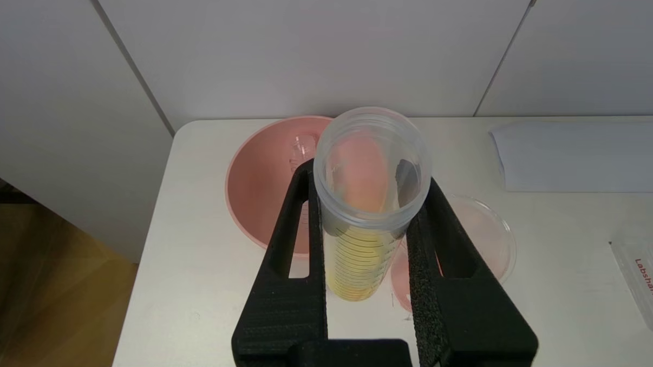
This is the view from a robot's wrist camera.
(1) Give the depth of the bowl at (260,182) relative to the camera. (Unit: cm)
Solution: Approximately 36.8 cm.
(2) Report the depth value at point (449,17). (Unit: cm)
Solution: Estimated at 33.5 cm.
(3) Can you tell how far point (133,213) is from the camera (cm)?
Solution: Roughly 74.3 cm.
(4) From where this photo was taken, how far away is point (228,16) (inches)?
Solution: It's roughly 12.9 in from the lens.
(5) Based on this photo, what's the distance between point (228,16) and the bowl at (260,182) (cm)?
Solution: About 16.3 cm.
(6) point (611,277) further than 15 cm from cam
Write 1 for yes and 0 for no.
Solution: 1
